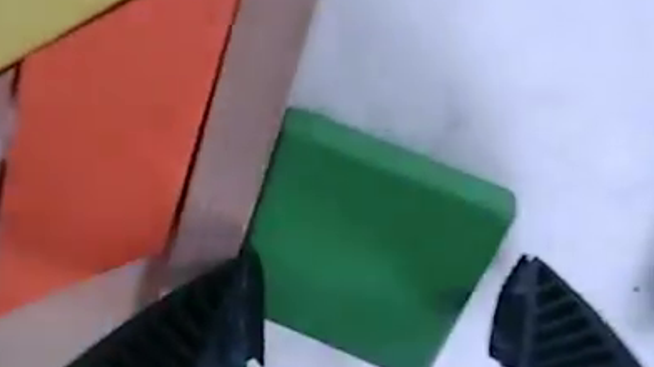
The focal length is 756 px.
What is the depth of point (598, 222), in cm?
12.9
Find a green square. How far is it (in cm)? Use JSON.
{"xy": [379, 236], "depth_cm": 12.5}
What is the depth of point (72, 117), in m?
0.117
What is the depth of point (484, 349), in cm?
14.1
